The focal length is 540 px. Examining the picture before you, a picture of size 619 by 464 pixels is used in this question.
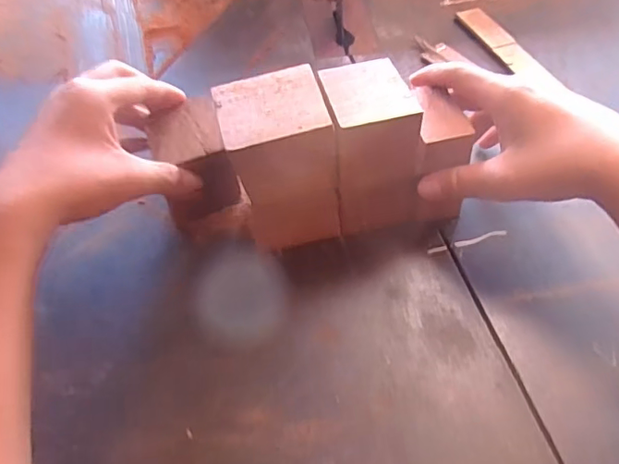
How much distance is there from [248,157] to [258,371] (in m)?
0.132

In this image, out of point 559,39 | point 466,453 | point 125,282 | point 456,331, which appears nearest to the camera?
point 466,453

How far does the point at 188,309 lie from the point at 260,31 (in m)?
0.292

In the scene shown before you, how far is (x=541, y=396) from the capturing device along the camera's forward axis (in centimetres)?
31.8

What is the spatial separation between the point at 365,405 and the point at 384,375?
2.1 cm

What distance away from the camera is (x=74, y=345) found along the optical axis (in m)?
0.353

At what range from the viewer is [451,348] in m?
0.334

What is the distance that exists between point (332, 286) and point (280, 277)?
0.036 m

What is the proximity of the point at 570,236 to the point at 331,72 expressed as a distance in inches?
7.82

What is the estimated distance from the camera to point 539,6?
0.524 metres

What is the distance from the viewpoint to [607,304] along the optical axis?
343mm

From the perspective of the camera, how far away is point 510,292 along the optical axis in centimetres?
35.5

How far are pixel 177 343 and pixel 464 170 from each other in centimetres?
21.2

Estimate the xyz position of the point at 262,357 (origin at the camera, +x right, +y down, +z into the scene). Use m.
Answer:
(-0.029, 0.078, 0.341)

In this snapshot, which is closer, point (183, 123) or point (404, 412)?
point (404, 412)

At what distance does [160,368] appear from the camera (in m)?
0.342

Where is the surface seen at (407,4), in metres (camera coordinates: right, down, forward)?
(0.097, -0.224, 0.534)

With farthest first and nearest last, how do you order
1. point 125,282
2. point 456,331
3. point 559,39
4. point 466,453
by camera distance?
point 559,39
point 125,282
point 456,331
point 466,453

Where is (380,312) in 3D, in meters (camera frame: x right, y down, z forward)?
(0.045, 0.052, 0.350)

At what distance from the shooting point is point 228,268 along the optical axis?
1.243ft

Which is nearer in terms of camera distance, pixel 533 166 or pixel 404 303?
pixel 533 166

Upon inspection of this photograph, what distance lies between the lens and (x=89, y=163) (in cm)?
30.5

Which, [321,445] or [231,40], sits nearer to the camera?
[321,445]
